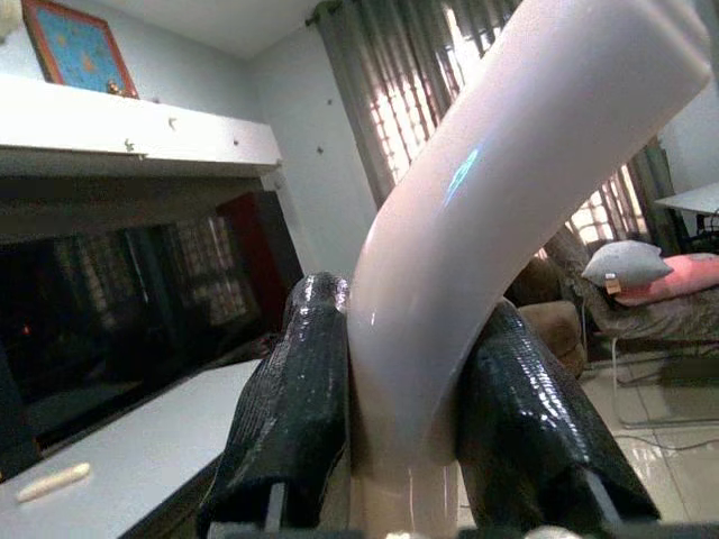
Checking: how far is pixel column 610, row 166 from my camera right now? Spell it out. Answer: three inches
Estimate how far from the lens pixel column 358, row 392 is. Spell it out. Answer: three inches
Please estimate how far pixel column 610, row 166 lies from pixel column 208, row 457. Spell it out. Answer: thirty-four inches
Could you check which is nearer to the camera, pixel column 208, row 457 or pixel column 384, row 319? Answer: pixel column 384, row 319
quick q: pixel column 436, row 513 under 6 inches from the cam? Write 1 for yes and 0 for no. Answer: 1
What's the distance to pixel column 417, row 444 from the camera position? Spell it out. Answer: three inches
Estimate the true distance between pixel column 358, row 392 and pixel column 436, row 513. Spell it out. Answer: one inch
